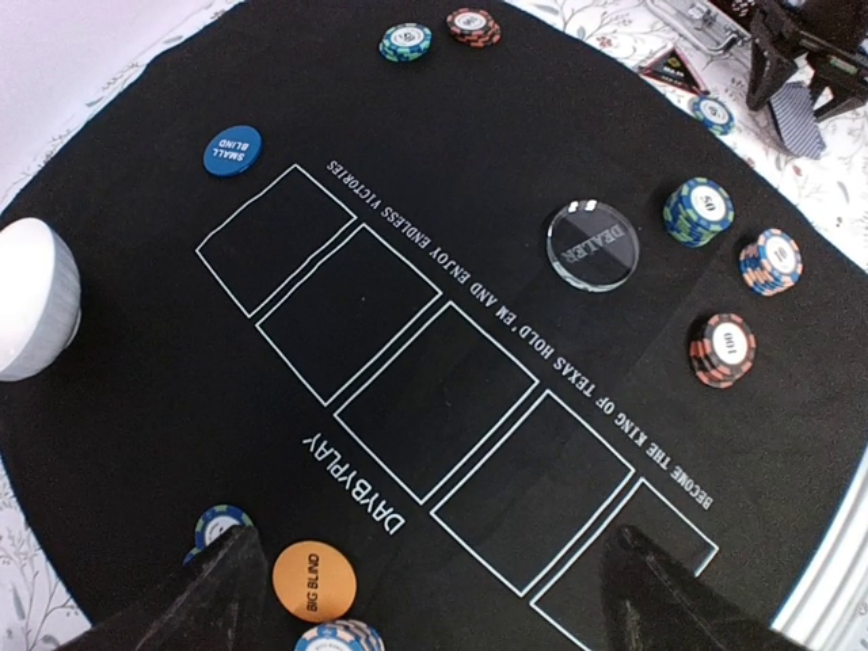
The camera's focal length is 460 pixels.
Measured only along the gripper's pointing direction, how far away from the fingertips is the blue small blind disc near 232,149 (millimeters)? I'd say 280mm.
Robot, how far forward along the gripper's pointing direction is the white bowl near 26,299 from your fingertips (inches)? Around 5.6in forward.
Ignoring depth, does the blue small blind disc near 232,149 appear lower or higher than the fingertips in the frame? The blue small blind disc near 232,149 is higher in the frame.
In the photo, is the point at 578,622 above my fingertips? No.
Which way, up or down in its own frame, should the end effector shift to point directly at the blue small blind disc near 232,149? Shift up.
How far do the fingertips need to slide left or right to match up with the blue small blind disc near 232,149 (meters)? From here, 0.153m left.
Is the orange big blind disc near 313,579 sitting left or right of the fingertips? Going by the photo, left.
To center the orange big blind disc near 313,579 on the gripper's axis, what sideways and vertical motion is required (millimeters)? Move 65mm left and 140mm down.
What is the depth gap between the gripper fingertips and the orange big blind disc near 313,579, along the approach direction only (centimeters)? Roughly 7.8cm ahead of the tips.
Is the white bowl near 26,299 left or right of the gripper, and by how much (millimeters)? 264mm left.
